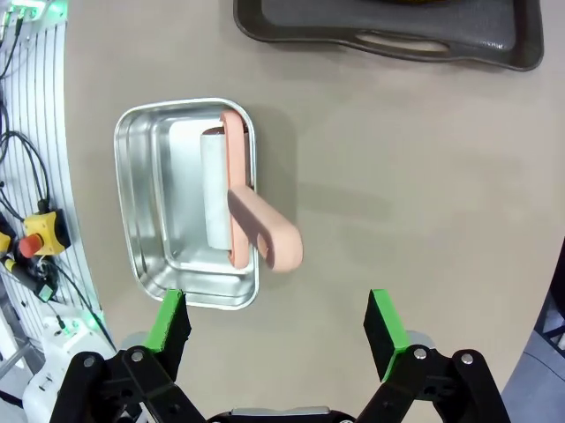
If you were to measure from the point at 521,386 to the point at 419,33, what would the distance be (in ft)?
6.763

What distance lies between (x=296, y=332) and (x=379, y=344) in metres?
0.255

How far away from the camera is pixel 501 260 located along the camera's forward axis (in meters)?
0.293

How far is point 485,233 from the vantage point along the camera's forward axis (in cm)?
28.7

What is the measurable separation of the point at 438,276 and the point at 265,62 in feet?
0.902

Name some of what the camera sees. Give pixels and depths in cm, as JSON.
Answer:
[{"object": "pan", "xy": [146, 221], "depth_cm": 30.3}, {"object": "roller handle", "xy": [264, 233], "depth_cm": 16.5}]

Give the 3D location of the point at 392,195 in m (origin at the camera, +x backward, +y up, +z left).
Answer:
(-0.289, 0.020, -0.101)

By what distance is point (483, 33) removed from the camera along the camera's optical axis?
22.3 cm

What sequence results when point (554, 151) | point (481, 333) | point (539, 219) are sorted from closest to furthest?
point (554, 151)
point (539, 219)
point (481, 333)

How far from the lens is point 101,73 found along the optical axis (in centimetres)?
28.5

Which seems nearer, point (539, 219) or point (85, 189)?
point (539, 219)

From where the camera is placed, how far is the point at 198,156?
0.301 metres

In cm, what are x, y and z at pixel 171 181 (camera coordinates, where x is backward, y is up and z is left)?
(-31.2, 3.6, 11.6)

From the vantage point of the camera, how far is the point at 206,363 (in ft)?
1.266

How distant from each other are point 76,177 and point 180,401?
353 mm

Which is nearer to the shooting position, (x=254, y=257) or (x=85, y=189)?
(x=254, y=257)

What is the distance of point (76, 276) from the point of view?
564mm

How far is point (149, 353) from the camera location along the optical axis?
0.089 meters
